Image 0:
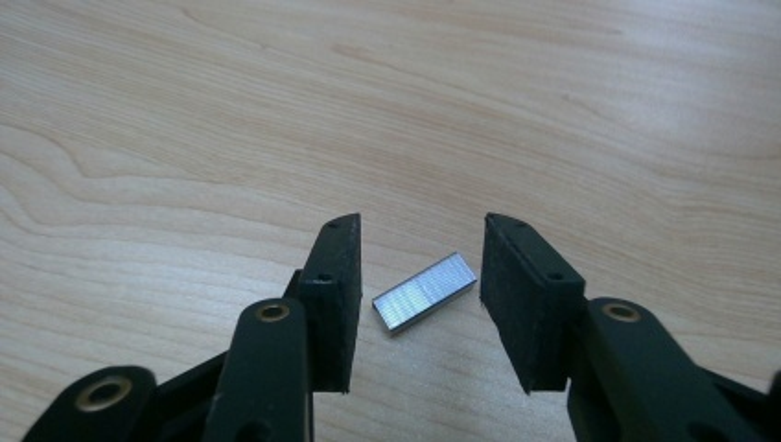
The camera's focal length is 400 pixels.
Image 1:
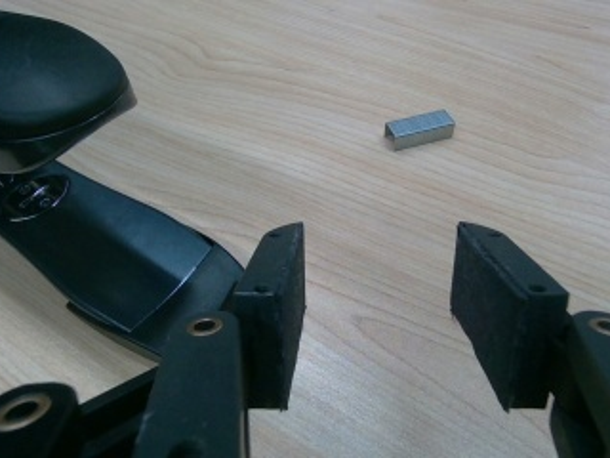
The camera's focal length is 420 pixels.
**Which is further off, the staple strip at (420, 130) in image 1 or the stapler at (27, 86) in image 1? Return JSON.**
{"value": "staple strip"}

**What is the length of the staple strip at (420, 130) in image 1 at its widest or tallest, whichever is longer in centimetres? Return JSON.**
{"value_cm": 4}

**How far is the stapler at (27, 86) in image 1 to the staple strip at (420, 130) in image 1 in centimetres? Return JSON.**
{"value_cm": 17}

